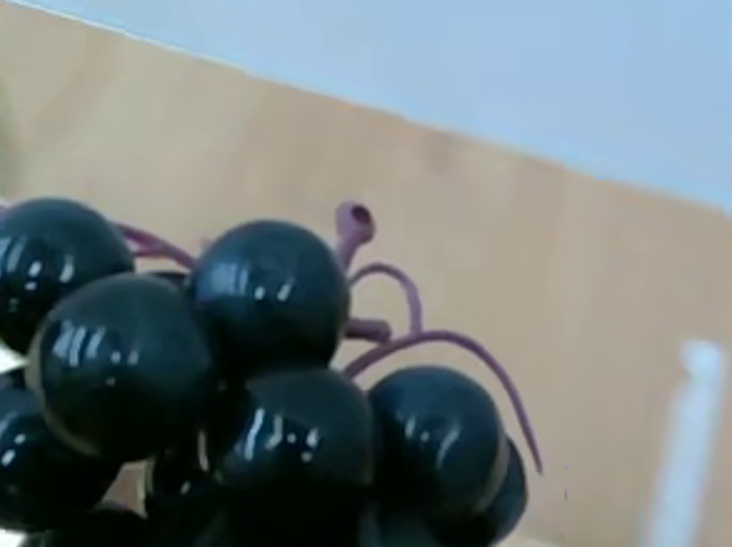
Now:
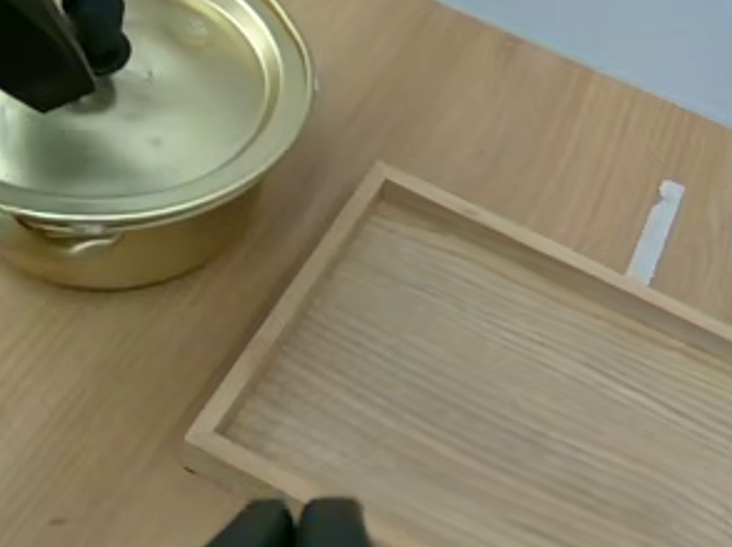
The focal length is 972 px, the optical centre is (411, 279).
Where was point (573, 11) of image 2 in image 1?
[525, 93]
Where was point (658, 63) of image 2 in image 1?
[663, 153]
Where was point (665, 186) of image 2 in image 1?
[695, 351]
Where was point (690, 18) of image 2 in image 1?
[704, 94]
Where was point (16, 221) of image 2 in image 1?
out of view
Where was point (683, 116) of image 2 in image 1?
[709, 221]
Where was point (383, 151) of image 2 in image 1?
hidden
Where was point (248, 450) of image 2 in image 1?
out of view
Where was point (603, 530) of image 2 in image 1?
out of view
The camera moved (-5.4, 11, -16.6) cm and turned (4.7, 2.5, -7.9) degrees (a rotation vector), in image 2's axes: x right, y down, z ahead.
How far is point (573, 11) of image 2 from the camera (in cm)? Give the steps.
In image 1: (525, 93)
Lens distortion: small
With the camera's turn undone = (525, 93) rotated by (-4.7, -2.5, 7.9) degrees = (500, 189)
Disparity in y = 189 − 11 = 178 px
Pixels from centre = 189 − 279 = -90 px
Depth = (focal length × move down − pixels from centre × move ahead) ÷ disparity = (972 × 11 − (-90) × (-16.6)) ÷ 178 = (10692 − 1494) ÷ 178 = 9198 ÷ 178 = 51.7 cm
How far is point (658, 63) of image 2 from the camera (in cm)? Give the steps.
In image 1: (663, 153)
Lens distortion: small
With the camera's turn undone = (663, 153) rotated by (-4.7, -2.5, 7.9) degrees = (626, 266)
Disparity in y = 266 − 63 = 203 px
Pixels from centre = 266 − 279 = -13 px
Depth = (focal length × move down − pixels from centre × move ahead) ÷ disparity = (972 × 11 − (-13) × (-16.6)) ÷ 203 = (10692 − 215.8) ÷ 203 = 10476.2 ÷ 203 = 51.6 cm
